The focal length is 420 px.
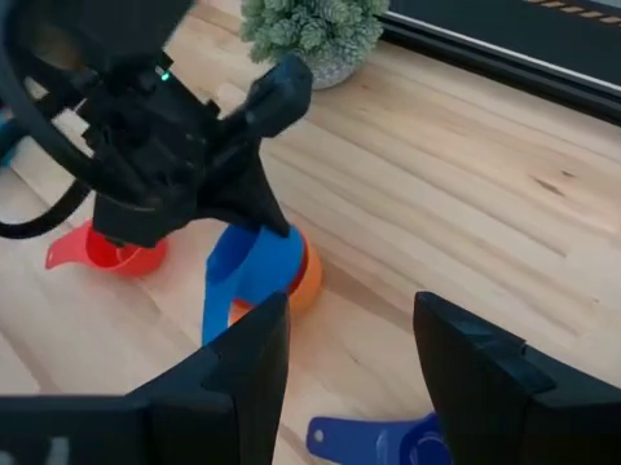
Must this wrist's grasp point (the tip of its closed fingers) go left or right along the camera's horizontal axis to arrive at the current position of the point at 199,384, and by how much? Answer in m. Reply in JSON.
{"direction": "left", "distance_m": 0.028}

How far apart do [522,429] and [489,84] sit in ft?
1.427

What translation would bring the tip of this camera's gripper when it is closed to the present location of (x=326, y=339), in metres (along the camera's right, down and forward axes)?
(0.002, 0.076, 0.263)

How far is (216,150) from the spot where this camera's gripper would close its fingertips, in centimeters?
17.2

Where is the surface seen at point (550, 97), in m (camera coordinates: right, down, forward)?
(0.234, -0.131, 0.401)

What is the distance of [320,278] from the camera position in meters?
0.389

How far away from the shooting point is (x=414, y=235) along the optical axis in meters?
0.385

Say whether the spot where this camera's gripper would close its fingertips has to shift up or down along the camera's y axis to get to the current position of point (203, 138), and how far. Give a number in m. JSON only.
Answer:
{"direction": "up", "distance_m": 0.074}

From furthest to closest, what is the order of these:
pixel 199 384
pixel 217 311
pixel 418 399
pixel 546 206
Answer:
pixel 546 206
pixel 418 399
pixel 217 311
pixel 199 384

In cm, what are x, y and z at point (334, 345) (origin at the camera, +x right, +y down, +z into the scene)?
(2.1, 10.0, 36.7)

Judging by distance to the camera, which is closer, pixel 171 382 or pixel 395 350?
pixel 171 382

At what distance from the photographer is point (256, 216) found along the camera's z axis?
11.99 inches

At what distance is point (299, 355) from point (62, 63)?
280 millimetres

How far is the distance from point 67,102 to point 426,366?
226 mm

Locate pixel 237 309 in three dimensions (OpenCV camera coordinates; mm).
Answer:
(-56, 59, 322)

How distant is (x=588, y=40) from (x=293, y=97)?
1.120 feet

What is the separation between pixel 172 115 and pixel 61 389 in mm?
345

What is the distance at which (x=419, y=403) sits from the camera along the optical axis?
0.331 meters

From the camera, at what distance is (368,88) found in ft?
1.528

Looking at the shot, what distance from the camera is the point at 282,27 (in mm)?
380

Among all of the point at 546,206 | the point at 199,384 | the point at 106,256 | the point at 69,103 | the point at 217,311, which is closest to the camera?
the point at 199,384

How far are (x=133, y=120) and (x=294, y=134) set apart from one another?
0.258m

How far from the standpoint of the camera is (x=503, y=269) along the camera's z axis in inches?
13.87

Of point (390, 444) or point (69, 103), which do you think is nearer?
point (69, 103)

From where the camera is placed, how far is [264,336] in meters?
0.076

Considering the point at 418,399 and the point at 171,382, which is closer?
the point at 171,382

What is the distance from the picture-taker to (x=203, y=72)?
551 millimetres
